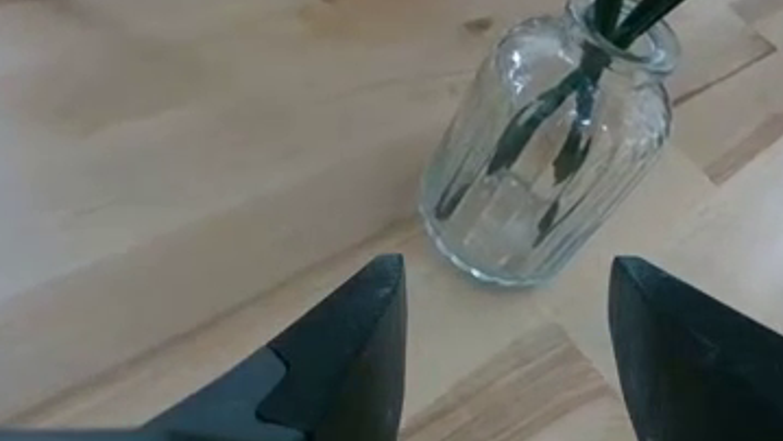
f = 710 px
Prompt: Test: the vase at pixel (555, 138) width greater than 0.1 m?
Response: No

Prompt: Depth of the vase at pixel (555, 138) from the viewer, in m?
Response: 0.20 m

